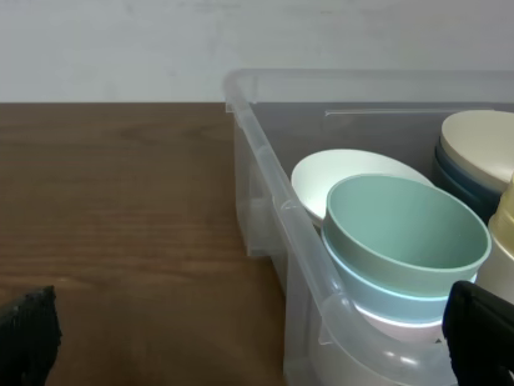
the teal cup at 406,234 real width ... 7.1 cm
